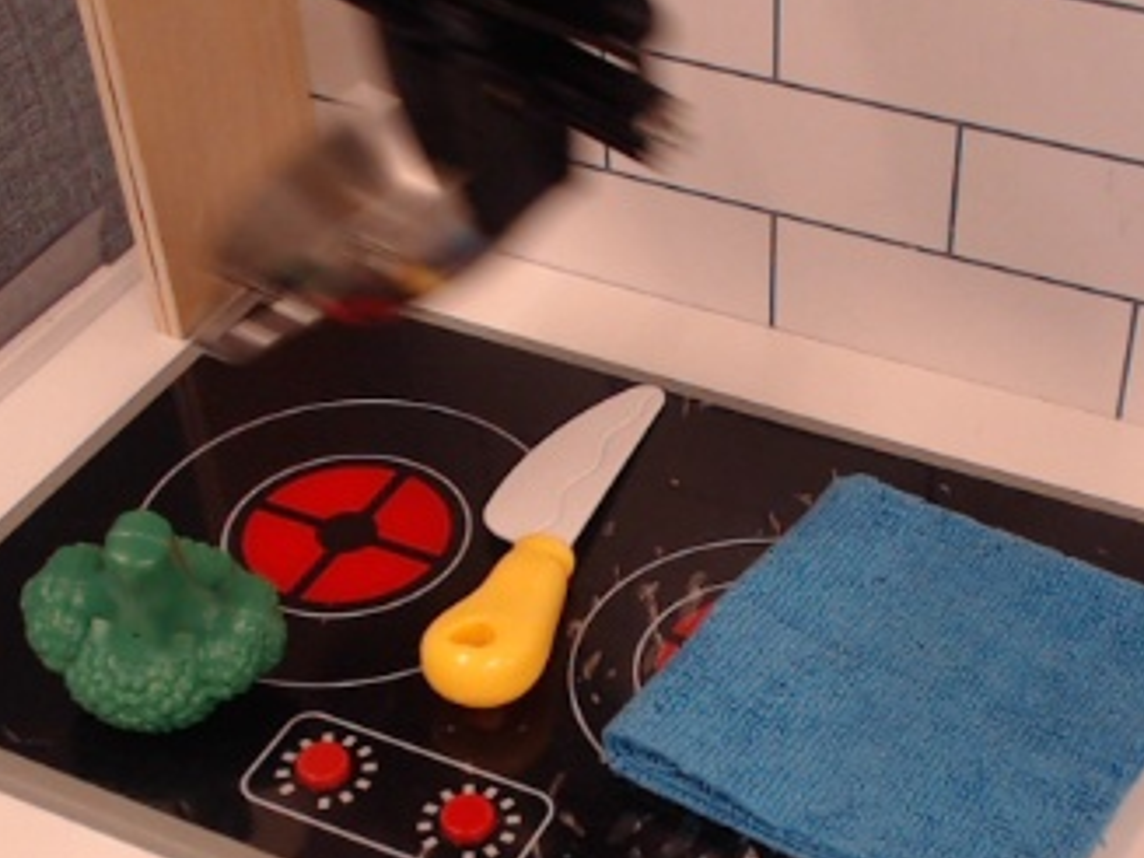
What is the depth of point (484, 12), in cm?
41.0
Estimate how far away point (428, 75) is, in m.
0.433
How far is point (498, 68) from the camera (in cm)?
40.9
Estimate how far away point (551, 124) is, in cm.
44.3
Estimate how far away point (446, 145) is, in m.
0.448
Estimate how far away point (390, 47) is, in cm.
42.7
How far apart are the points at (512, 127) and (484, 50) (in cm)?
1.7
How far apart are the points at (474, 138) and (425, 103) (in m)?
0.017
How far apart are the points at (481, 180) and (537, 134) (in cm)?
1.5
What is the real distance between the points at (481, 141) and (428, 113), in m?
0.019
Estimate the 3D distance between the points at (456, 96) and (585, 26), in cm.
4.5
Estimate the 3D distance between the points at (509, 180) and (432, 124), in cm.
2.3
